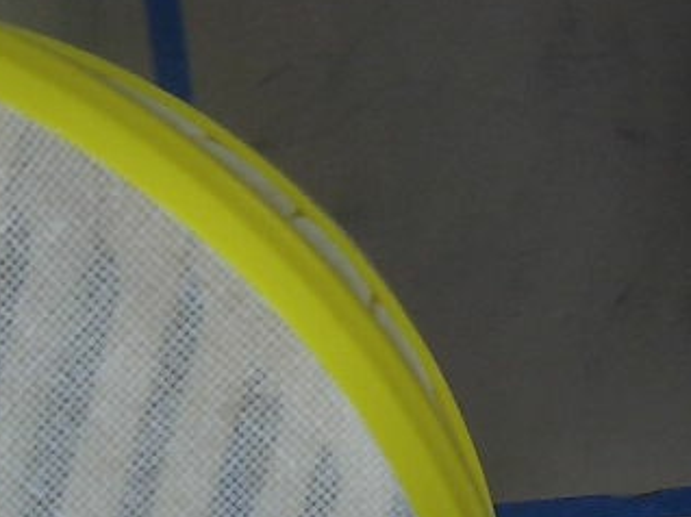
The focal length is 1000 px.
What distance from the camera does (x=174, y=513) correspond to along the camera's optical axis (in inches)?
6.12

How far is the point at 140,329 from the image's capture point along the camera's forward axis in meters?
0.150

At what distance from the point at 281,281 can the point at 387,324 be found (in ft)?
0.072

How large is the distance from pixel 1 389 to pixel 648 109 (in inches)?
8.01

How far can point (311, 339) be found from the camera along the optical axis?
4.81 inches

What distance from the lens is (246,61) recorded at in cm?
29.5

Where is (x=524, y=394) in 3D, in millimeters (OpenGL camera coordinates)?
(55, -41, -301)

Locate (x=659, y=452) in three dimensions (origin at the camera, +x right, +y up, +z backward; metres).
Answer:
(0.097, -0.060, -0.300)

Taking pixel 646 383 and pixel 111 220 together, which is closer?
pixel 111 220

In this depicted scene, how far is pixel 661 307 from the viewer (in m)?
0.295

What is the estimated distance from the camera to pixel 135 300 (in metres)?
0.150

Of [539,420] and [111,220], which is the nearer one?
[111,220]

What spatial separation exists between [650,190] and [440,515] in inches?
7.51

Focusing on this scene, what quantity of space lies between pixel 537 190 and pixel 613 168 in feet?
0.076

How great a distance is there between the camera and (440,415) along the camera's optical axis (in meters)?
0.133

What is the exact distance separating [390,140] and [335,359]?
0.179 metres

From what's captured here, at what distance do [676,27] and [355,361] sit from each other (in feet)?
0.673

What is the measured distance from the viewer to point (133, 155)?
0.118m

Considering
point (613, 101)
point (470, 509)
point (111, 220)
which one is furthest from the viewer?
point (613, 101)

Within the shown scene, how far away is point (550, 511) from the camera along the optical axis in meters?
0.304

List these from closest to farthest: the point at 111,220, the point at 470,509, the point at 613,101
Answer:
the point at 470,509 < the point at 111,220 < the point at 613,101

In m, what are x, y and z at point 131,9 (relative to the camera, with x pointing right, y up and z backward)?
(-0.059, 0.069, -0.295)

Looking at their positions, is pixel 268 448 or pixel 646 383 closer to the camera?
pixel 268 448
